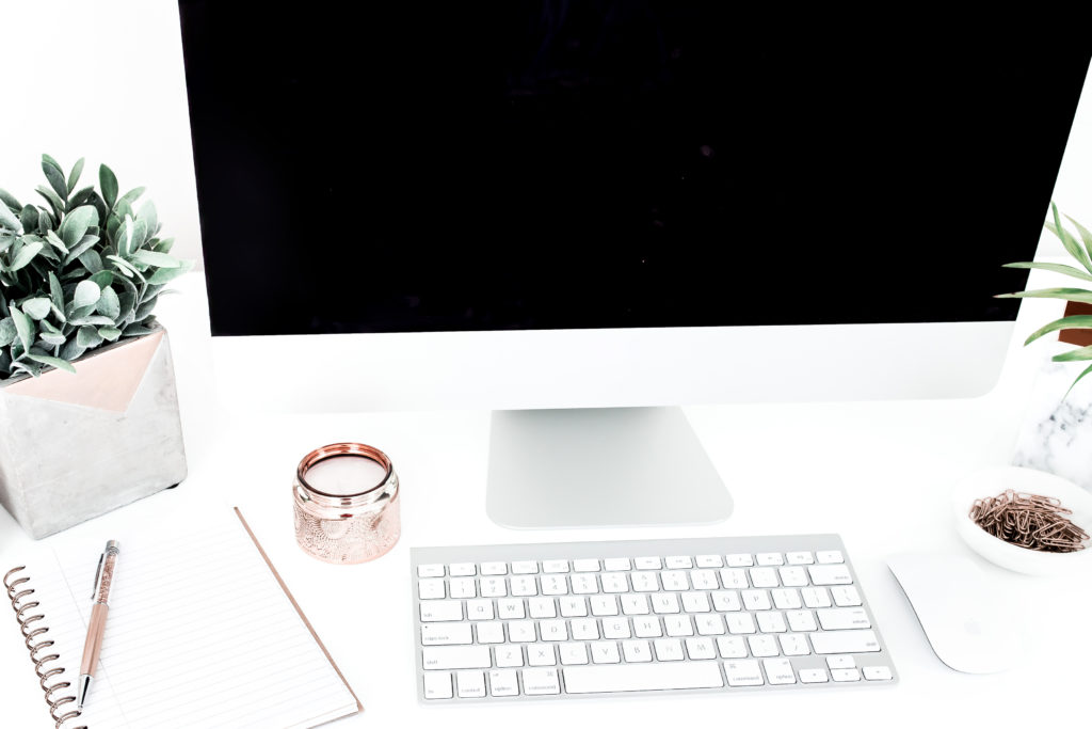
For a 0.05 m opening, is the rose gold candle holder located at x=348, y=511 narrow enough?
no
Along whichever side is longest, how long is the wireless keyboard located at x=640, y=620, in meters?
I make the wireless keyboard located at x=640, y=620 about 0.280 m.
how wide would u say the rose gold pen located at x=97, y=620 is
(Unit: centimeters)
About 0.8 cm, judging by the image.
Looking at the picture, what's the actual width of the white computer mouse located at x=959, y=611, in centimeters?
Roughly 5.2 cm.
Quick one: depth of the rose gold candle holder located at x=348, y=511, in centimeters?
The depth is 79.4 cm.
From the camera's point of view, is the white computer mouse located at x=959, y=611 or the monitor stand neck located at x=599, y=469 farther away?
The monitor stand neck is the farther one.
